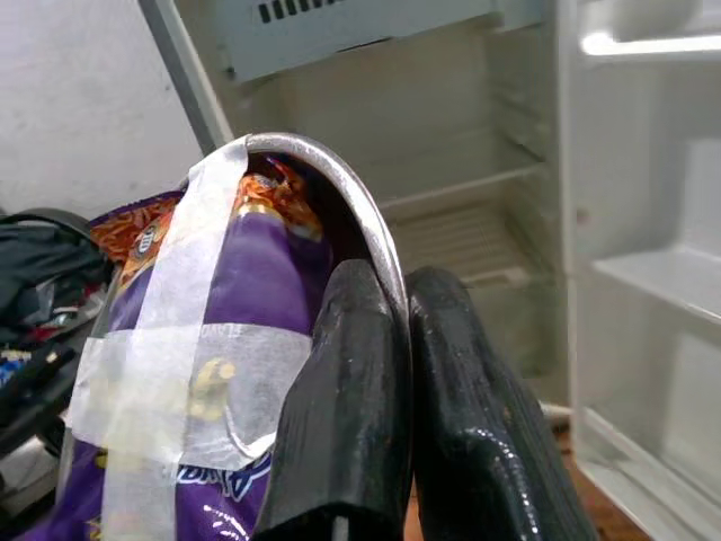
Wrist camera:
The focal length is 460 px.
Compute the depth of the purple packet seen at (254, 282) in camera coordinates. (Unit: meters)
Approximately 0.114m.

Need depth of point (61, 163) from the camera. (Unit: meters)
Approximately 1.002m.

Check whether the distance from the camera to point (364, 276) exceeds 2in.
Yep.

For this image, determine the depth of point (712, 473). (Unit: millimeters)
Approximately 427mm.

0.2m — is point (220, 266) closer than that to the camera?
Yep.

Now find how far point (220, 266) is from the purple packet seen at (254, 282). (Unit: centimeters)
Approximately 1.0cm.

